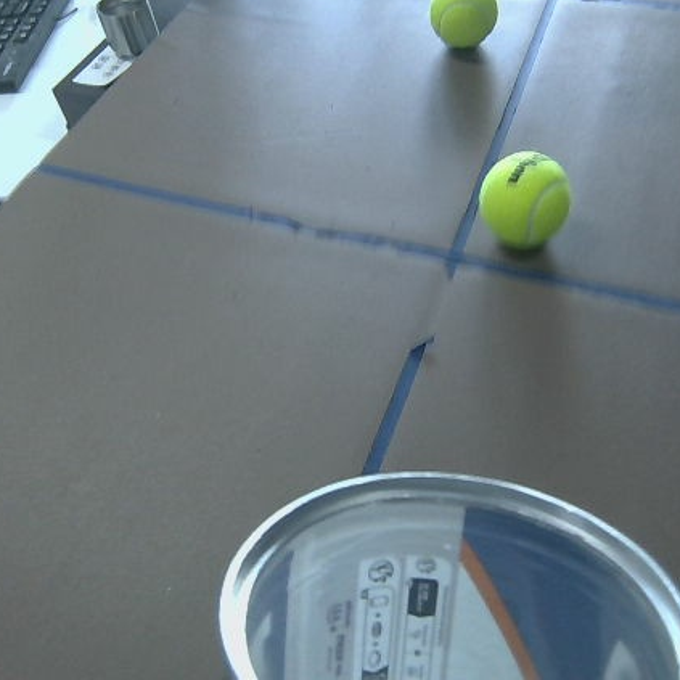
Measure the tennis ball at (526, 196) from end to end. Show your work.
True size ~ 6.7 cm
Edge pixels: (493, 230), (558, 165)
Apparent size = sqrt((558 - 493)**2 + (230 - 165)**2) = 92 px
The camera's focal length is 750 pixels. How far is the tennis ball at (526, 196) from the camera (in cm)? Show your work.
Depth = focal length * true size / apparent size = 750 * 6.7 / 92 = 54.6 cm
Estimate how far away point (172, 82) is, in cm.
76.7
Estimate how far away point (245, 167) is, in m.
0.670
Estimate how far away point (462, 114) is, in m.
0.699
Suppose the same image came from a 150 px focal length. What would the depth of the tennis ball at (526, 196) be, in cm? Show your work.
Depth = focal length * true size / apparent size = 150 * 6.7 / 92 = 10.9 cm
